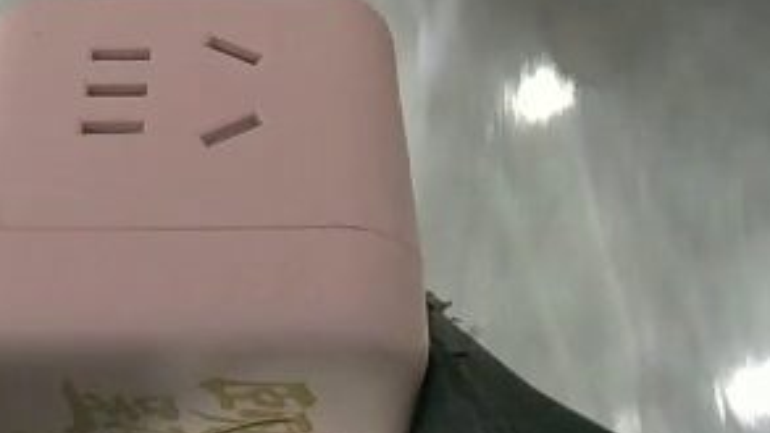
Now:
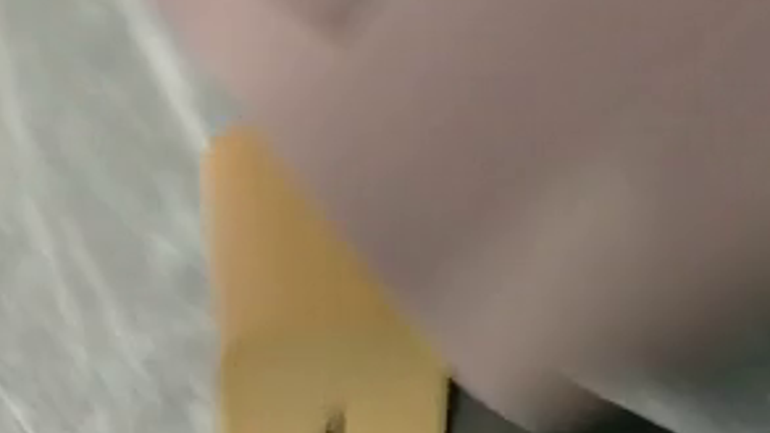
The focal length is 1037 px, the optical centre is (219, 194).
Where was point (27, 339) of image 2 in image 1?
out of view
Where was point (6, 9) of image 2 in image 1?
out of view
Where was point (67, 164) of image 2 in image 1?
out of view
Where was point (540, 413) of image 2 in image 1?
on the gripper
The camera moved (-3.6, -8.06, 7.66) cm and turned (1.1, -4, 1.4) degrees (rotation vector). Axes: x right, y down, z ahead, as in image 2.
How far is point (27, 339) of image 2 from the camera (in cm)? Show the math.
In image 1: out of view, so can't triangulate
Depth ≈ 31.5 cm
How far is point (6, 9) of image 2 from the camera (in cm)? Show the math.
In image 1: out of view, so can't triangulate
Depth ≈ 22.9 cm
